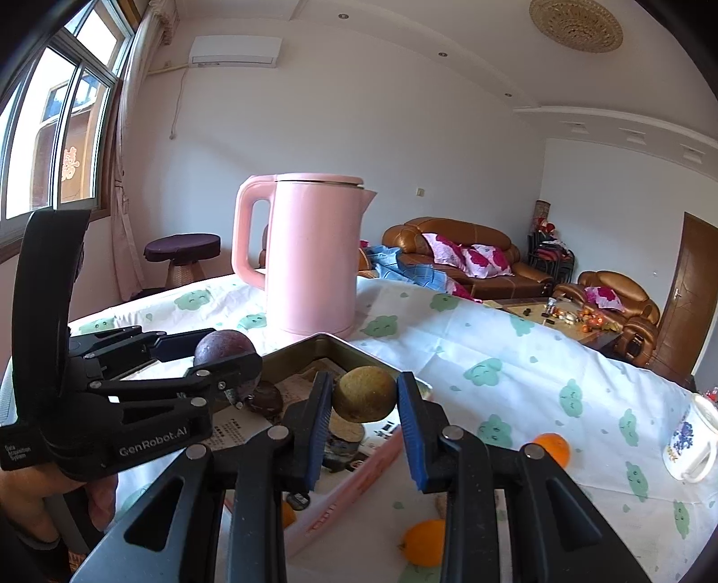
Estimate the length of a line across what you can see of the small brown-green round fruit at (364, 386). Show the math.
True span ≈ 2.4 cm
Endpoints: (364, 366), (364, 422)
Span in the image = 422 - 366 = 56 px
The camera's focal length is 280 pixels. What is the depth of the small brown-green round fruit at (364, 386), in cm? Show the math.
Depth = focal length * true span / span in the image = 280 * 2.4 / 56 = 12.0 cm
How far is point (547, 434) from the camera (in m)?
0.21
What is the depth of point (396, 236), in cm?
261.0
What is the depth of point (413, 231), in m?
2.59
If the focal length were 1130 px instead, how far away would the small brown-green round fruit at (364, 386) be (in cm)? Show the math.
Depth = focal length * true span / span in the image = 1130 * 2.4 / 56 = 48.4 cm
